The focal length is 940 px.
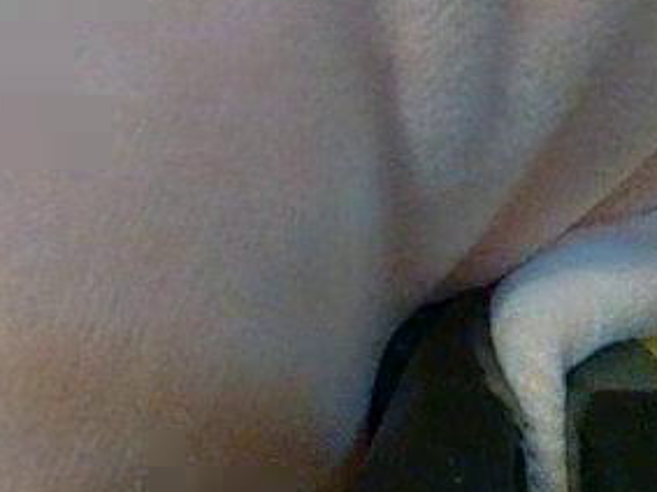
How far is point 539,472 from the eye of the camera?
72 mm

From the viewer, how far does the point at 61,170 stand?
6.6cm

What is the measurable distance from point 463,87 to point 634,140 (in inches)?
0.68

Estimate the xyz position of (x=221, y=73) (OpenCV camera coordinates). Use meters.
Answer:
(-0.007, -0.012, 0.066)

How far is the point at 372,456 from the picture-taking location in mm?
69

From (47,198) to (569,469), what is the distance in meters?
0.043

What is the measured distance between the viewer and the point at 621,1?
0.066 m

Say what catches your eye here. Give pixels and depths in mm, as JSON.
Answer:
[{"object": "pink cloth", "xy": [286, 73], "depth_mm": 67}]

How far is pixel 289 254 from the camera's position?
0.227 ft

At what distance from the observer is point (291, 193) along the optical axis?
68 millimetres

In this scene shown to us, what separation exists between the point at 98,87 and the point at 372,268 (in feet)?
0.080

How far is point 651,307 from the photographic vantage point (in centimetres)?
8.3

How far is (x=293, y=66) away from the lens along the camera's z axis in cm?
6.7

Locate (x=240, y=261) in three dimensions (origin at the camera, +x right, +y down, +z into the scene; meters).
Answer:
(-0.006, 0.001, 0.068)
